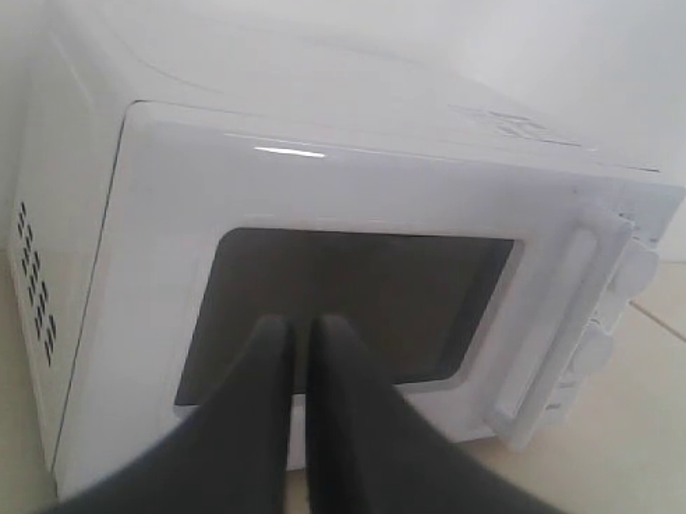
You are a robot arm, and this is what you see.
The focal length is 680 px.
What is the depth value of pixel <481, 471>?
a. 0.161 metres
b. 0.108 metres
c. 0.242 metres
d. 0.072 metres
d
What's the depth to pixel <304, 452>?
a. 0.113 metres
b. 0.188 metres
a
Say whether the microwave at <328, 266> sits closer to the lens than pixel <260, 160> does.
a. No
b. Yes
a
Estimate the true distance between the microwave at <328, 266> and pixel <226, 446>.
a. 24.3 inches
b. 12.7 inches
b
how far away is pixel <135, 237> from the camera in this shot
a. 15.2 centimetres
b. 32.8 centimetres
b
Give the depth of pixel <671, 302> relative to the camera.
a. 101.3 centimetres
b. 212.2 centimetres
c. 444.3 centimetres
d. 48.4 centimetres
a
